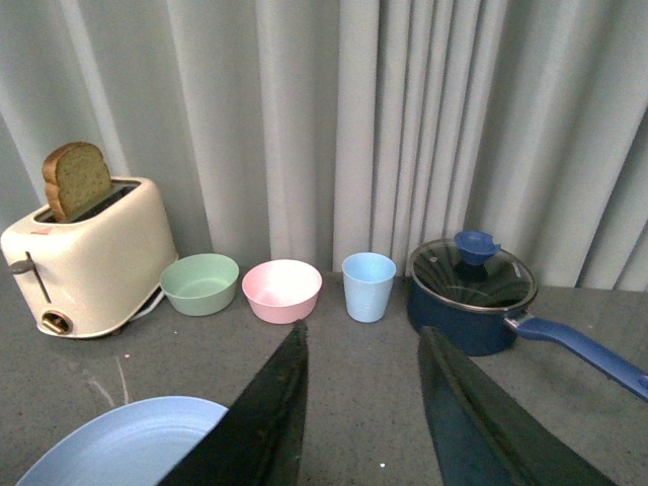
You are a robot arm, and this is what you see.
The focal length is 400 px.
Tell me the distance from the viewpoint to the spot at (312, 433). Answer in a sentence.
The camera sees the spot at (312, 433) at a depth of 427 mm.
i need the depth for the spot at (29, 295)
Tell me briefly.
The camera depth at the spot at (29, 295) is 504 mm.
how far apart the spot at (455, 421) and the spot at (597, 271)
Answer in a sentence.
Measured in 3D, the distance from the spot at (455, 421) to the spot at (597, 271) is 695 mm.
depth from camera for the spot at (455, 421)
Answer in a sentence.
The photo places the spot at (455, 421) at a depth of 77 mm.
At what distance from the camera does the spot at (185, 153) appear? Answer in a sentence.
Relative to the camera, the spot at (185, 153) sits at a depth of 654 mm.
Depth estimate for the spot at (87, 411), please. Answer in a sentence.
The spot at (87, 411) appears at a camera distance of 456 mm.
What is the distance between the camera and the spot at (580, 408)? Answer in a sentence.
From where the picture was taken, the spot at (580, 408) is about 457 mm away.
